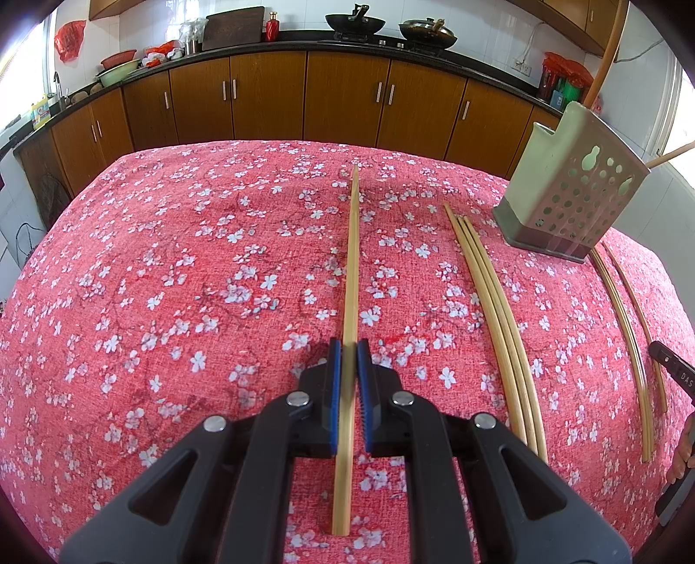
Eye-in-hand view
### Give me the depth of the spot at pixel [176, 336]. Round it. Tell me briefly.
Estimated at 12 cm.

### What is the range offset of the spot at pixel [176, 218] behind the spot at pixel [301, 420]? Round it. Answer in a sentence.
The spot at pixel [176, 218] is 10 cm farther back.

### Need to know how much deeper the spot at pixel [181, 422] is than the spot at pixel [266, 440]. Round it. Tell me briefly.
3 cm.

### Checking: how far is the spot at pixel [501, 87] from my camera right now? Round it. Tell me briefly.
Close to 88 cm.

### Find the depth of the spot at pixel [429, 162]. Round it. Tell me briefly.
Approximately 28 cm.

